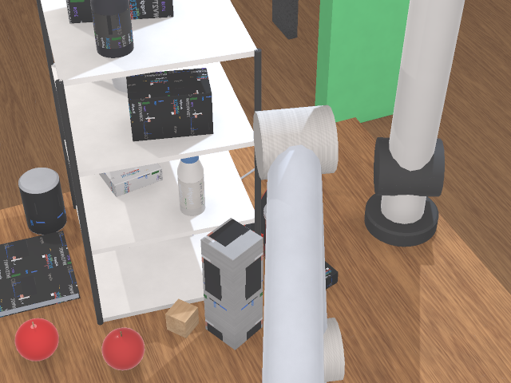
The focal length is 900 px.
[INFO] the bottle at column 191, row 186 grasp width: 4 cm
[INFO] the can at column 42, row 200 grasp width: 7 cm
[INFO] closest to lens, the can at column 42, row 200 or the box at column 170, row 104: the box
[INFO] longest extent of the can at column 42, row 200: 12 cm
